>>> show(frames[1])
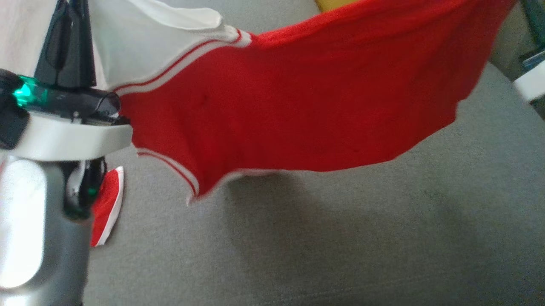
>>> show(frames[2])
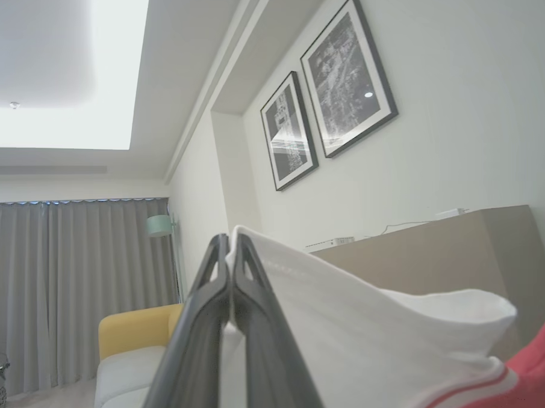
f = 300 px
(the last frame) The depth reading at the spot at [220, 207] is 7 ft.
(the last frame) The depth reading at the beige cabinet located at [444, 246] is 3 ft.
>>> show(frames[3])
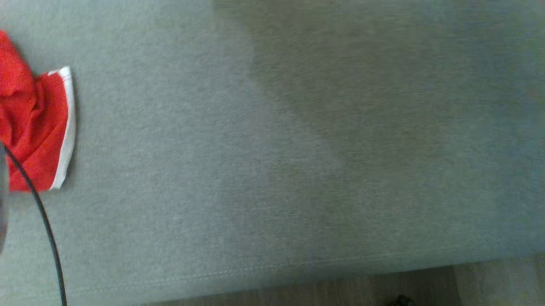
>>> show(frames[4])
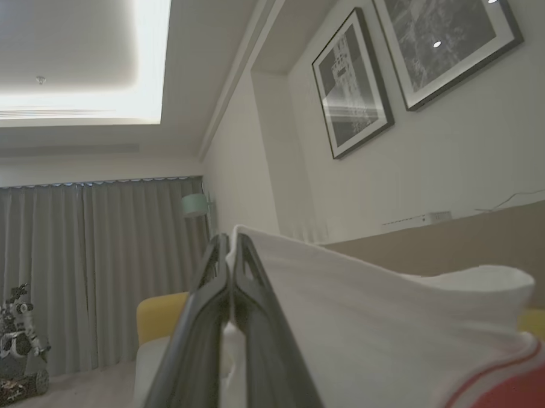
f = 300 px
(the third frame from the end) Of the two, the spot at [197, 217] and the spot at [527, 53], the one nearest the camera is the spot at [527, 53].
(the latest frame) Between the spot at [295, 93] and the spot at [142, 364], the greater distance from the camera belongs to the spot at [295, 93].
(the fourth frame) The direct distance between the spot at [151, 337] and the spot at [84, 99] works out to 7 ft.
